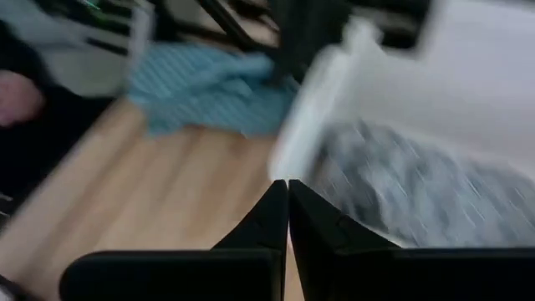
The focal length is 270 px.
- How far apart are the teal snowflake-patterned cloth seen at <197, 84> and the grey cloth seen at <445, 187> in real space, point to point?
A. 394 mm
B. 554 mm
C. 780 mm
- A
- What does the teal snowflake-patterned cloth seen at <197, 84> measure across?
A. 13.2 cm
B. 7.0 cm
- A
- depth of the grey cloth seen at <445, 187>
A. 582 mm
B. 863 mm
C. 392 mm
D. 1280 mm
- C
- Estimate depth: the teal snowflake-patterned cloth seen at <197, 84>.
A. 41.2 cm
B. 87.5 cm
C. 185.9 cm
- A
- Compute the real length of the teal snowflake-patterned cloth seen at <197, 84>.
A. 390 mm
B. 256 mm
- B
